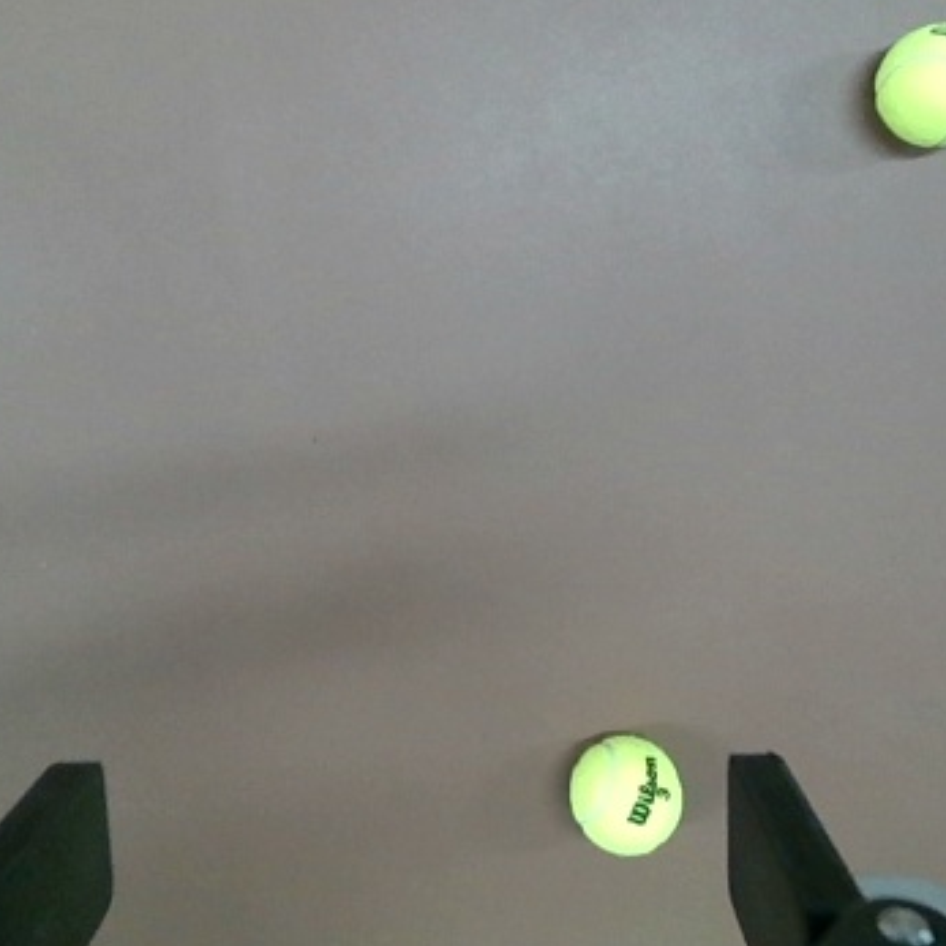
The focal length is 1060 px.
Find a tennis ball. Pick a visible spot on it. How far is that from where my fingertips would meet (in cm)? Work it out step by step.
Where the fingertips would meet: pixel (419, 772), depth: about 16.4 cm
Tennis ball: pixel (939, 77), depth: about 56.9 cm
Forward = object depth - fingertip depth = 56.9 - 16.4 = 40.5 cm
Right of the fingertips: about 25.5 cm
Down from the fingertips: about -22.9 cm
Straight-line distance = sqrt(forward^2 + right^2 + down^2) = sqrt(40.5^2 + 25.5^2 + (-22.9)^2) = 53.1 cm
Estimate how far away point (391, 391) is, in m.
0.64
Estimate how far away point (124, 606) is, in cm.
66.3
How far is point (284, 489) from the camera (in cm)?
65.3
